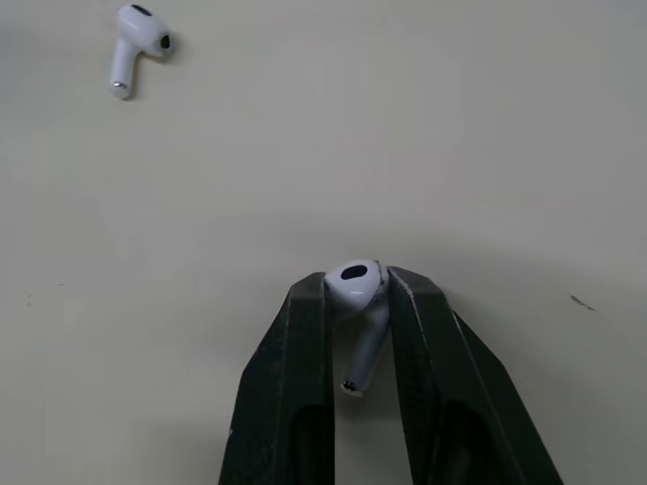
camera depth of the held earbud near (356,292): 9.0 cm
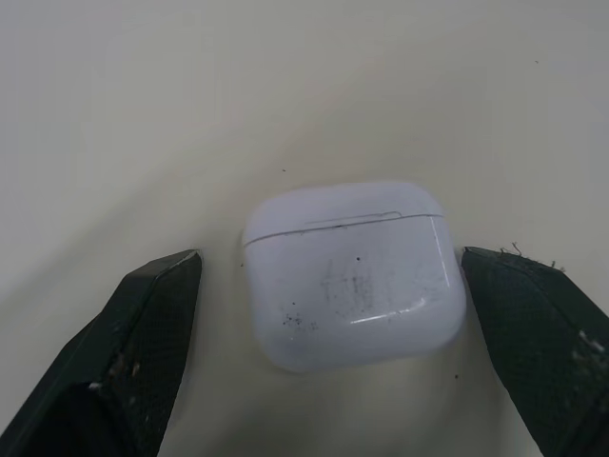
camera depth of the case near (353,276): 8.1 cm
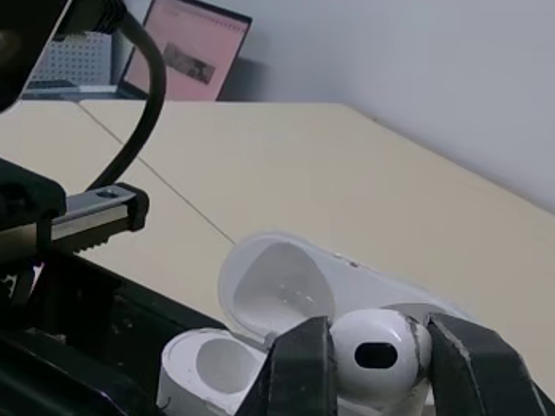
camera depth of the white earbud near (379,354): 8.9 cm
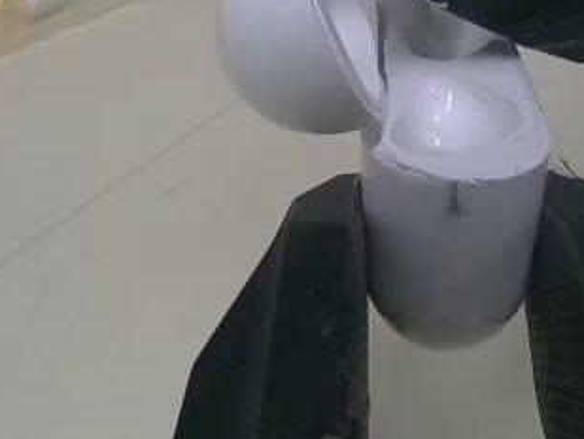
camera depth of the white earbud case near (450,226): 7.5 cm
